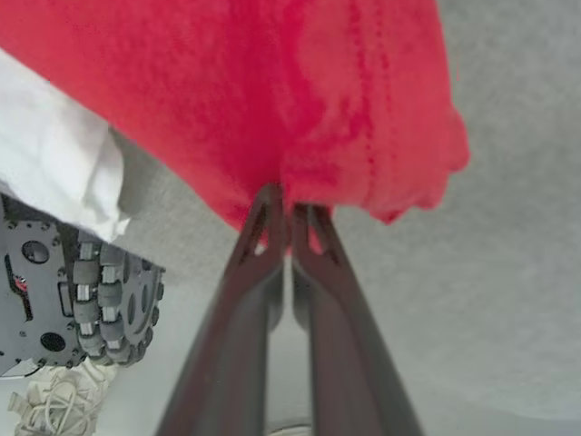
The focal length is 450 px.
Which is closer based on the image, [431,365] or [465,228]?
[465,228]

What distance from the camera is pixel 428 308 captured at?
204 millimetres

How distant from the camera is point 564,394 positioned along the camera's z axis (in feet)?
0.79

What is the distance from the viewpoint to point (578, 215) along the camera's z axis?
18.1cm

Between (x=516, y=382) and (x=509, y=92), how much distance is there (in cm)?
15.8

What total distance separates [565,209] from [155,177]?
16.0 centimetres

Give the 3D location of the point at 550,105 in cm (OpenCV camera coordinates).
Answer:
(9.1, -3.9, 15.4)

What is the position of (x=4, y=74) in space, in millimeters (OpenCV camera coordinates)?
(-87, -43, 128)

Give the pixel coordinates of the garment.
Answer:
(247,12)

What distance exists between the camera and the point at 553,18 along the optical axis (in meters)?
0.14

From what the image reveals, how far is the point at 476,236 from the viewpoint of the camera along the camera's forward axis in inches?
7.19

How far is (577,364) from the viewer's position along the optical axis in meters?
0.23

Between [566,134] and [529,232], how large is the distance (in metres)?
0.04

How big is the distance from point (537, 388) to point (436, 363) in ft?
0.20

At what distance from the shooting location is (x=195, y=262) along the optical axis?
18.3 centimetres

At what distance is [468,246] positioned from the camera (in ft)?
0.61
